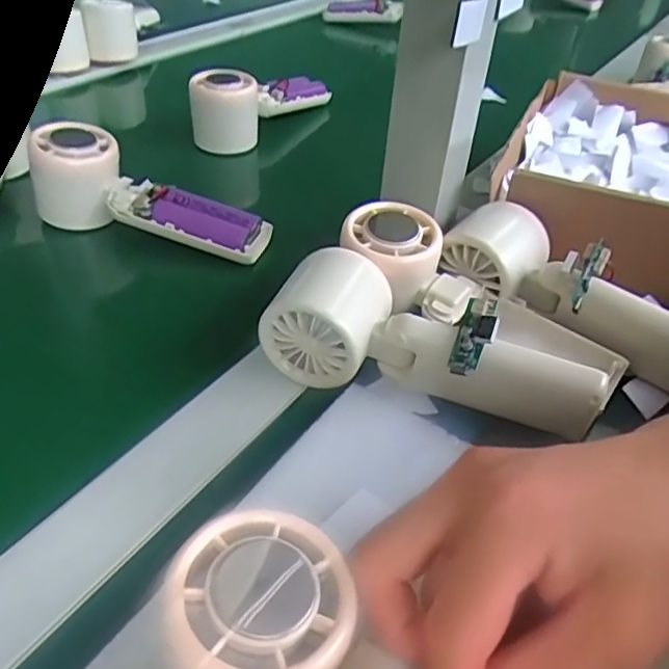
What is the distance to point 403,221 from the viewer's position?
1.197ft

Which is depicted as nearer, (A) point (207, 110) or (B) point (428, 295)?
(B) point (428, 295)

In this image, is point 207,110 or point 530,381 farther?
point 207,110

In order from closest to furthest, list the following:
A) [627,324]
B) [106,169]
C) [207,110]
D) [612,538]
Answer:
[612,538]
[627,324]
[106,169]
[207,110]

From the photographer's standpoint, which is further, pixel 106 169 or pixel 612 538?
pixel 106 169

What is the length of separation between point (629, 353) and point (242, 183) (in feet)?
1.19

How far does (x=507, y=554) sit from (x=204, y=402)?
0.19m

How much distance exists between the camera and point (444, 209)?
0.42 meters

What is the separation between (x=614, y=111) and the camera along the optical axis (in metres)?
0.51

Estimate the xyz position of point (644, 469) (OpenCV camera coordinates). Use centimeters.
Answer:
(9.2, 4.0, 19.0)

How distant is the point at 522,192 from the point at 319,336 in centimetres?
16.9

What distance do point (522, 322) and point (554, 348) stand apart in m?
0.02

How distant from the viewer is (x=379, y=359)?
0.33m

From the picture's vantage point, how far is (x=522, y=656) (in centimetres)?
17.5

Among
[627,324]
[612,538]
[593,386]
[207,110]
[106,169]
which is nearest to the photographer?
[612,538]

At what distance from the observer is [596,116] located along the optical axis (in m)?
0.52

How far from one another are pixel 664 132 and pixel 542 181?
0.20 m

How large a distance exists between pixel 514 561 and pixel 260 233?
1.014 ft

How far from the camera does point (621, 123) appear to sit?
1.660ft

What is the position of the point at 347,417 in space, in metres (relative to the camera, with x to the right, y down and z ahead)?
(0.006, 0.040, 0.311)

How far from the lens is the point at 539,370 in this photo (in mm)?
301

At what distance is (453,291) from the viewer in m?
0.35

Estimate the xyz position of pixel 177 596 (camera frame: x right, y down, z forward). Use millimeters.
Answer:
(-45, 74, 181)
